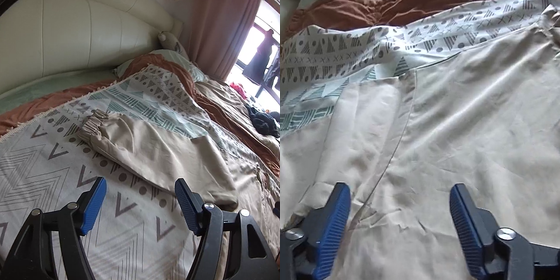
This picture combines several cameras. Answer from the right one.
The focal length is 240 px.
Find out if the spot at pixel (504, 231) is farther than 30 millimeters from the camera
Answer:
yes
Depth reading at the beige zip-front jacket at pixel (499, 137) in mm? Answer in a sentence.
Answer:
The depth of the beige zip-front jacket at pixel (499, 137) is 248 millimeters.
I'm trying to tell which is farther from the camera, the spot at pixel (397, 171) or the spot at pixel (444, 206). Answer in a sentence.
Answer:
Comparing the spot at pixel (444, 206) and the spot at pixel (397, 171), the more distant object is the spot at pixel (397, 171).
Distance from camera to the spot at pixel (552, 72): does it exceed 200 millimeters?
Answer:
yes
